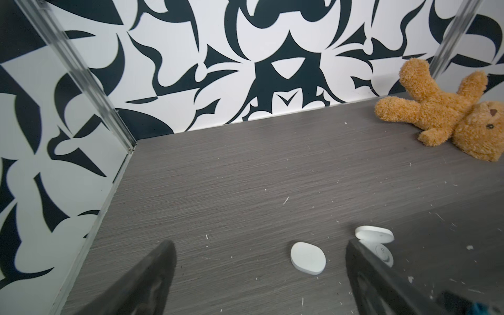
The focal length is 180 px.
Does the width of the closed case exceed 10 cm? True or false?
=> False
